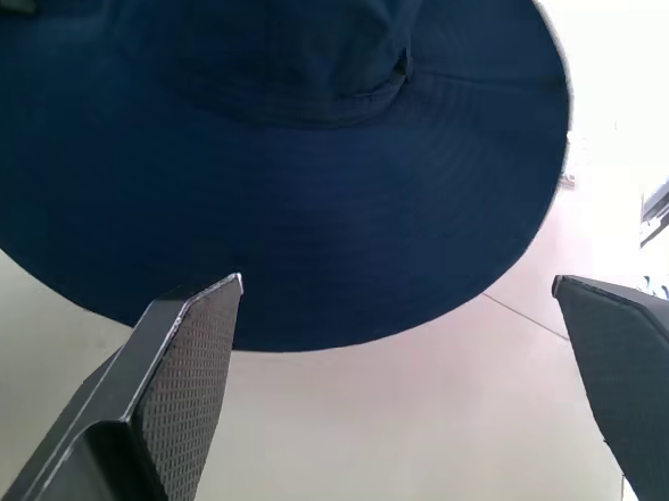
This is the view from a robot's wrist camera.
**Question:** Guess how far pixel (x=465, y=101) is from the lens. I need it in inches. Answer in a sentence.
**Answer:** Pixel (x=465, y=101) appears at a camera distance of 7 inches.

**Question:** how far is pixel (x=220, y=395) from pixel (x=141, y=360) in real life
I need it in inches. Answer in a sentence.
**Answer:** As the crow flies, pixel (x=141, y=360) to pixel (x=220, y=395) is 1 inch.

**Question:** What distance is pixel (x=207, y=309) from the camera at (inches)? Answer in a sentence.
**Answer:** The depth of pixel (x=207, y=309) is 3 inches.

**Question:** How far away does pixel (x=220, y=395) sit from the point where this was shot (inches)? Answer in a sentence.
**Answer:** The distance between the camera and pixel (x=220, y=395) comes out to 3 inches.

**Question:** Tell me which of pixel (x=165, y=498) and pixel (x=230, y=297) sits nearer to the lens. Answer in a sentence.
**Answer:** For pixel (x=165, y=498) versus pixel (x=230, y=297), closer to the camera is pixel (x=165, y=498).

